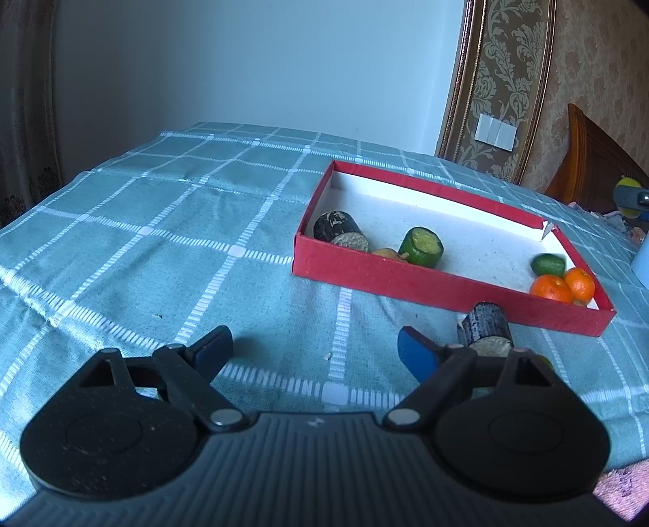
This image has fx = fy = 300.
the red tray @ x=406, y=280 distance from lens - 19.3 centimetres
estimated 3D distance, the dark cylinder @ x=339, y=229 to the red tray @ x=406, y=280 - 5.8 centimetres
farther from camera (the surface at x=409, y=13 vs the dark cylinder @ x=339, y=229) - the surface at x=409, y=13
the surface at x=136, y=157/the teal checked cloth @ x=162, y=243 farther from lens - the surface at x=136, y=157
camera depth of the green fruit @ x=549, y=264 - 24.4 centimetres
